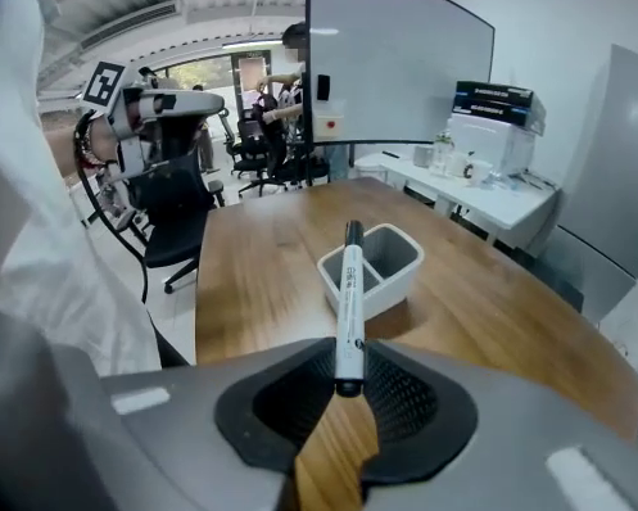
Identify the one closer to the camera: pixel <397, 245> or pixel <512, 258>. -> pixel <397, 245>
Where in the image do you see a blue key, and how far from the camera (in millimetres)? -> Not in the image
